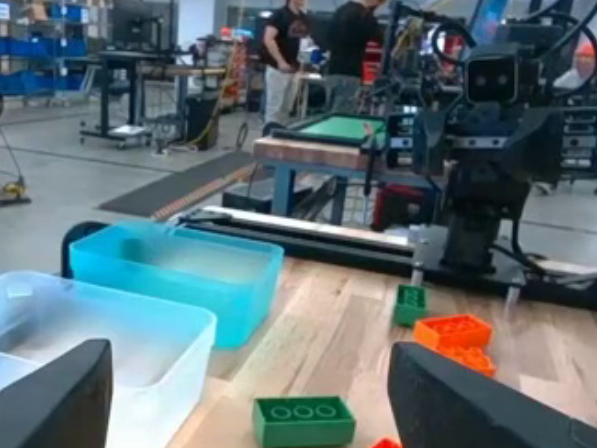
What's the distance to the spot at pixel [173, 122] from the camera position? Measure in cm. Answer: Around 486.8 centimeters
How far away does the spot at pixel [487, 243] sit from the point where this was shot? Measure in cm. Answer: Around 73.1 centimeters
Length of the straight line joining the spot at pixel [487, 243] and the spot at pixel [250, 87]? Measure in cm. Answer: Around 412.8 centimeters
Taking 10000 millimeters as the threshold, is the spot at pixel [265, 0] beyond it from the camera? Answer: No
